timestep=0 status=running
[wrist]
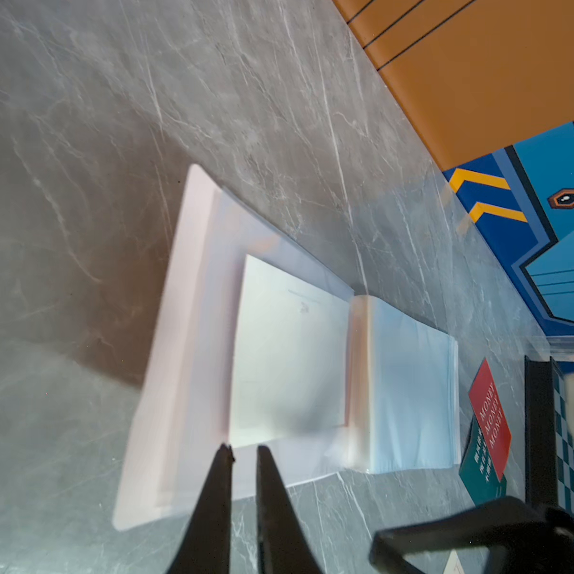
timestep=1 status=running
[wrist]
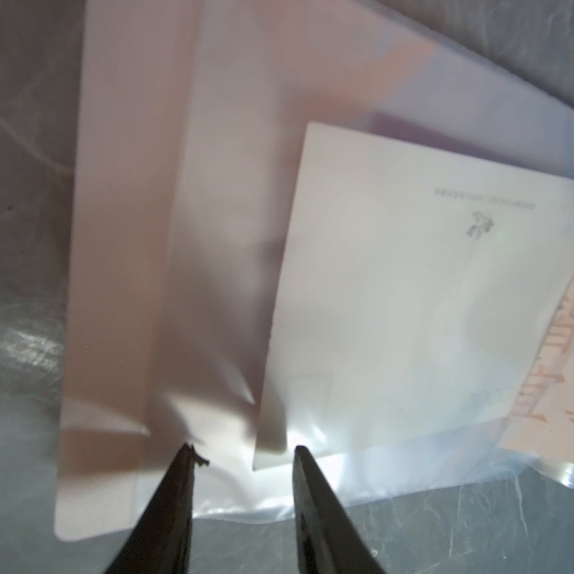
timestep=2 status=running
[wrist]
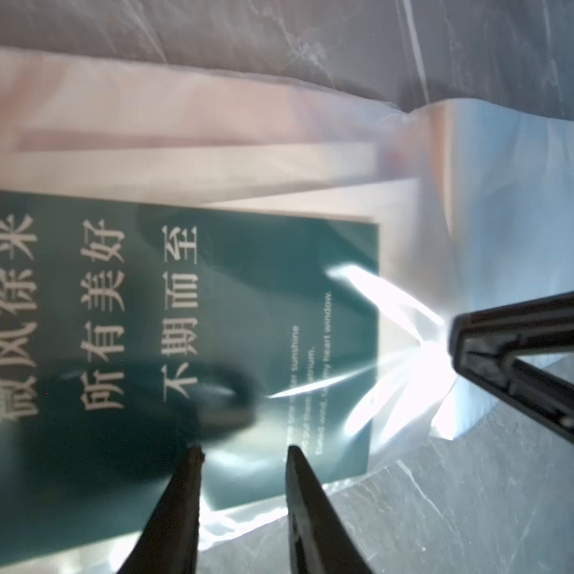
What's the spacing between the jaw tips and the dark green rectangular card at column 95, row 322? 2.3 inches
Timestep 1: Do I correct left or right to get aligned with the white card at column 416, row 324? right
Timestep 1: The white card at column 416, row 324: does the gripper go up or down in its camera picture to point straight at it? up
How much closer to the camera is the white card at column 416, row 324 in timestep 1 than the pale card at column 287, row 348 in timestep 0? 5.7 inches
